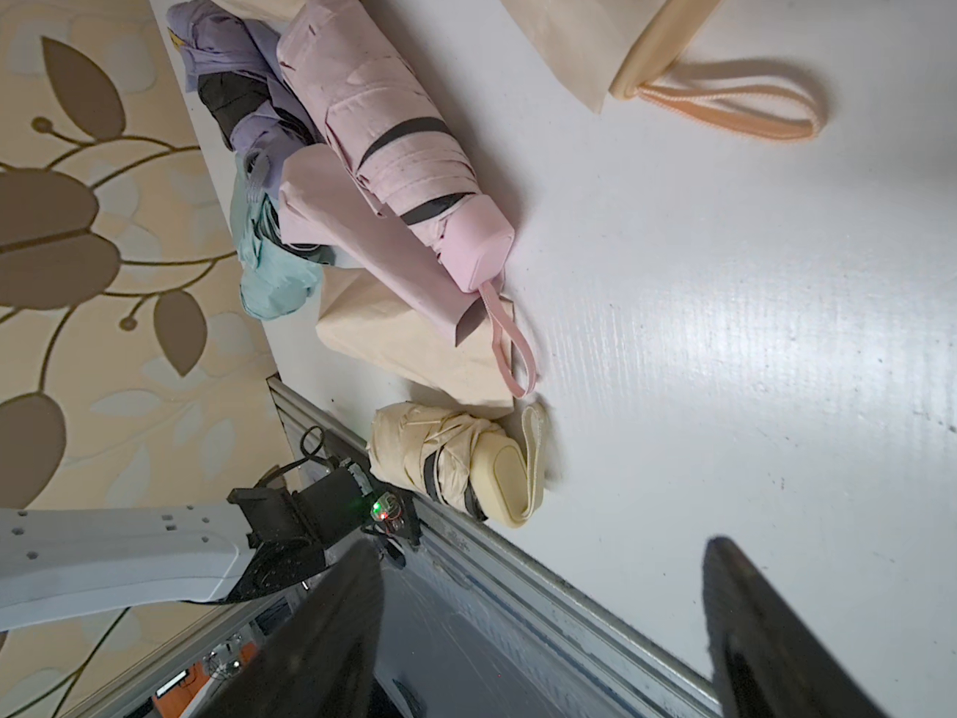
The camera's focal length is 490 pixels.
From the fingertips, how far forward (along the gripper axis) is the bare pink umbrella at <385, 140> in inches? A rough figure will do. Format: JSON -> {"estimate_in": 7}
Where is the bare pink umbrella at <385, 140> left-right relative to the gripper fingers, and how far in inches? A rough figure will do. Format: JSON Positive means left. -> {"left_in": 3}
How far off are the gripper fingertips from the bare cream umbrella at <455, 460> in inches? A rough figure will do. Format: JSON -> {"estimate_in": 8}
